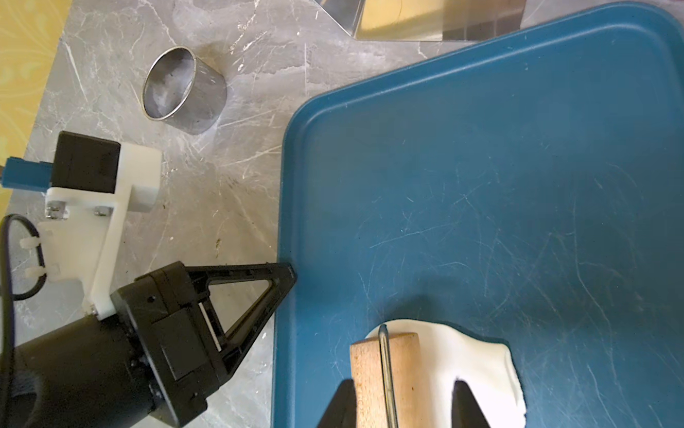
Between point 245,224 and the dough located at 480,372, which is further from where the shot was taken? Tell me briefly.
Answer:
Point 245,224 lies farther out.
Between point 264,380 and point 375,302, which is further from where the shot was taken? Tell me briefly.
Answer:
Point 264,380 lies farther out.
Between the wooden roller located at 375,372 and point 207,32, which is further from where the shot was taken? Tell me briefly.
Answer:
Point 207,32 lies farther out.
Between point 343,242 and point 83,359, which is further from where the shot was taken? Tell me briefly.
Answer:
Point 343,242 lies farther out.
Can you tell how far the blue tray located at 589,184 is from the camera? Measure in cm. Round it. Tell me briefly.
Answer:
17cm from the camera.
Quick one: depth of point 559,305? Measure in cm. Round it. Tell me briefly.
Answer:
Maybe 17cm.
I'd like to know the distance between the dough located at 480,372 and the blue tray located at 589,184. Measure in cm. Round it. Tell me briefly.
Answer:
That's roughly 11cm.
